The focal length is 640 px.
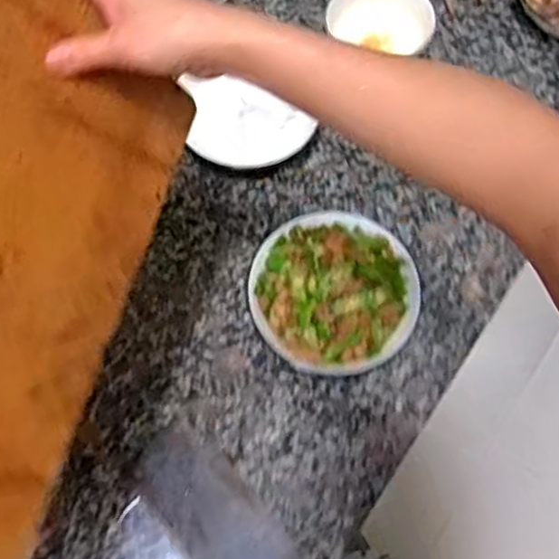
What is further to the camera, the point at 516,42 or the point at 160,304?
the point at 516,42

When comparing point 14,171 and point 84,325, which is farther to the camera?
point 84,325

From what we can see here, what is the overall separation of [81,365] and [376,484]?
336 millimetres

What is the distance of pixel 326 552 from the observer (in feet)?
1.99

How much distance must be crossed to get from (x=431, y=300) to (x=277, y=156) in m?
0.24

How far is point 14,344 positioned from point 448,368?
44.4cm

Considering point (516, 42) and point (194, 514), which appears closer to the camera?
point (194, 514)

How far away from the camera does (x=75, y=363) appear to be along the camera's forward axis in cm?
41.7

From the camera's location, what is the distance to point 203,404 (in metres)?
0.65

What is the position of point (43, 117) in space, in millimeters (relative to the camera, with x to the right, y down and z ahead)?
(-143, -98, 378)

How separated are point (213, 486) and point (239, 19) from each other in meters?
0.43

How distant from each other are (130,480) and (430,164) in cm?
43.6

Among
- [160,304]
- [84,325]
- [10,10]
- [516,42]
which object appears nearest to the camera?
[10,10]

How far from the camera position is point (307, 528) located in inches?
24.13

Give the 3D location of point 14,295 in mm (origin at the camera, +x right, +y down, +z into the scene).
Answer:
(-161, 10, 378)

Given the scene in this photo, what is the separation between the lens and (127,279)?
0.45m

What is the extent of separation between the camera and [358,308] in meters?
0.64

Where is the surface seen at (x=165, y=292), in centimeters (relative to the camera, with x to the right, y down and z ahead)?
(-12.5, 1.5, 69.0)

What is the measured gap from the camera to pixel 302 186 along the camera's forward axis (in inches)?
29.37

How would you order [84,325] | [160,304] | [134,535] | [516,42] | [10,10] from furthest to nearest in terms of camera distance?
1. [516,42]
2. [160,304]
3. [134,535]
4. [84,325]
5. [10,10]

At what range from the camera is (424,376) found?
0.67m

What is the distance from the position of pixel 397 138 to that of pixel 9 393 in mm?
271

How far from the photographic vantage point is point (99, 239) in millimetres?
422
